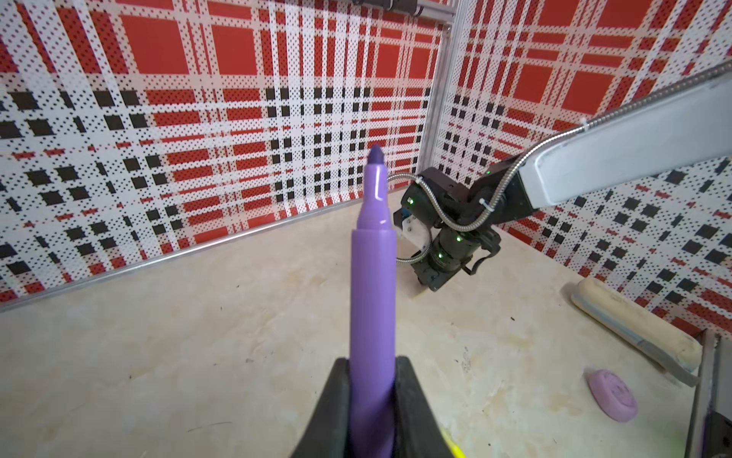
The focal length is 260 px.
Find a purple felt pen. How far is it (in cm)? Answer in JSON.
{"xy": [367, 380], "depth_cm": 7.0}
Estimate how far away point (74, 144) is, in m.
0.39
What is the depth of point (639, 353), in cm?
43.6
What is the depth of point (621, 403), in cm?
34.2
